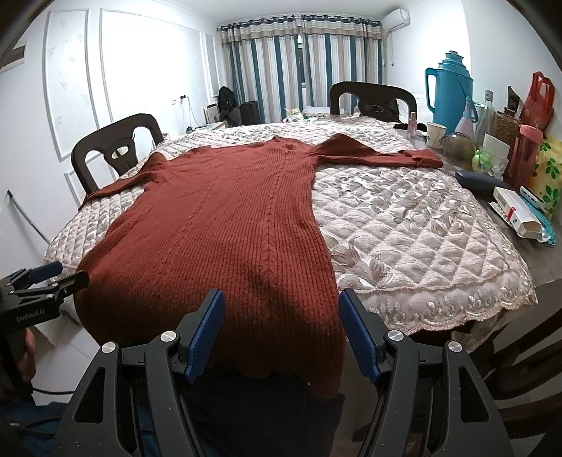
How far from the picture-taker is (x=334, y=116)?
794mm

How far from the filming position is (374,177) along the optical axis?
34.1 cm

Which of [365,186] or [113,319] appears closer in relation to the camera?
[113,319]

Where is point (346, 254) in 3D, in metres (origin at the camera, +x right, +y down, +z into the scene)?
(0.063, 0.024, 0.202)

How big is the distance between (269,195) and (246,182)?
0.065 m

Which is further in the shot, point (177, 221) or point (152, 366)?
point (177, 221)

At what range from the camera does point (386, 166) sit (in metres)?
0.377

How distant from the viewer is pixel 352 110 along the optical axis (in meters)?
3.775

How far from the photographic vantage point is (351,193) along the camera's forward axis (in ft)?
0.990

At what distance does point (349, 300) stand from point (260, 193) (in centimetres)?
22.5

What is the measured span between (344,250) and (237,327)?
0.121 m

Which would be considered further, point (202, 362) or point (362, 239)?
point (362, 239)

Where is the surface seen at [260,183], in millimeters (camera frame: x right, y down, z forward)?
(-31, -68, 326)

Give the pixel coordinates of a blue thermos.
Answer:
(449, 94)

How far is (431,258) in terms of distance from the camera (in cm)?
18.5

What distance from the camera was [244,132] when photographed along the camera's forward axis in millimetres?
700

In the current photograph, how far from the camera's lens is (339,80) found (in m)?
3.529

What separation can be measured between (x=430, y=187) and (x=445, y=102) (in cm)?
50.6
